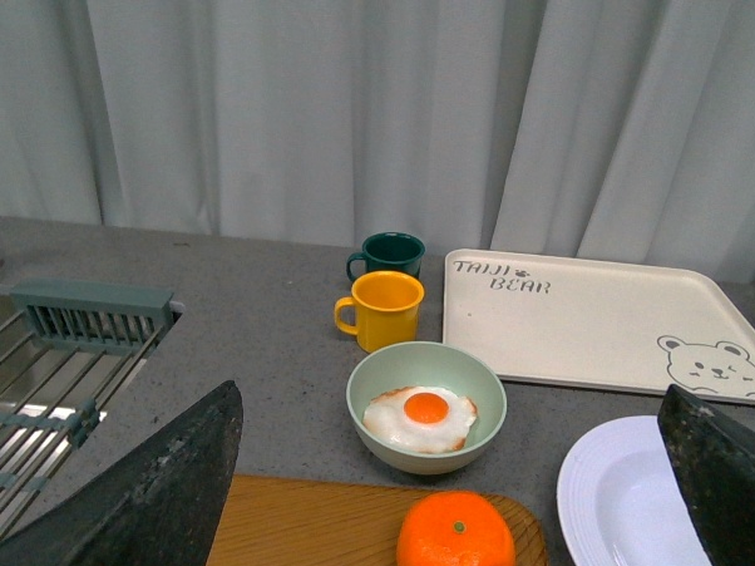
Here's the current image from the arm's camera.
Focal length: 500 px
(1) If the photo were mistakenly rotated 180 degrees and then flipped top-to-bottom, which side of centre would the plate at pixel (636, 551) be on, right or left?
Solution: left
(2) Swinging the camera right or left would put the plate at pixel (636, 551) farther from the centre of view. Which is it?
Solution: left
